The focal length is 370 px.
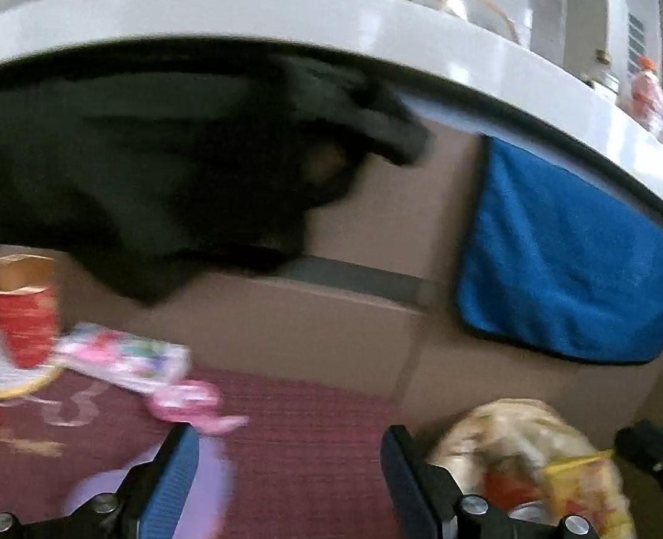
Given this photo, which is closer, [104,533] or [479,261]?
[104,533]

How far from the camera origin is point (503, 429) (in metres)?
0.298

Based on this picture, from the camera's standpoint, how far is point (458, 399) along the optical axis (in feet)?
1.136

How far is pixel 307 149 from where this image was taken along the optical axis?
205 mm

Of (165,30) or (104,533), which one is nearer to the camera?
(104,533)

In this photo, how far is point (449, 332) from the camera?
320 millimetres

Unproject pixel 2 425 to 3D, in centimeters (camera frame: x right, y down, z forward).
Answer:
(-25.2, 10.9, 18.3)

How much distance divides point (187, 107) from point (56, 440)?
0.835 ft

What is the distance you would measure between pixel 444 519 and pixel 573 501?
30.2cm

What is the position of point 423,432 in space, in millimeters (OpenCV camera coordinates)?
(101, 167, 360)

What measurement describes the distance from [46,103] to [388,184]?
0.917 ft

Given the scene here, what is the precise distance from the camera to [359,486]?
23.6 cm

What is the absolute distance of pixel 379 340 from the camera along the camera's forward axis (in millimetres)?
323

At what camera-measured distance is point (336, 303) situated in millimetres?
310

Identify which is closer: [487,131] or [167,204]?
[167,204]

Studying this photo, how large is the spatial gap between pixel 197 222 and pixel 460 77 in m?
0.210

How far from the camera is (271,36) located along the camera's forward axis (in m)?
0.214

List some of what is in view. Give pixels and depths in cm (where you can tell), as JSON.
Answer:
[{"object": "red paper cup", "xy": [23, 309], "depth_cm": 20.7}, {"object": "maroon mat", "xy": [288, 528], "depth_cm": 19.2}, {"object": "purple disc", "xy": [191, 504]}, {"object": "black cloth", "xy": [104, 177], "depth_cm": 21.1}, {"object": "blue towel", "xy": [566, 266], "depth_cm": 29.1}, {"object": "pink printed wrapper", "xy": [129, 355], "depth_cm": 27.0}]
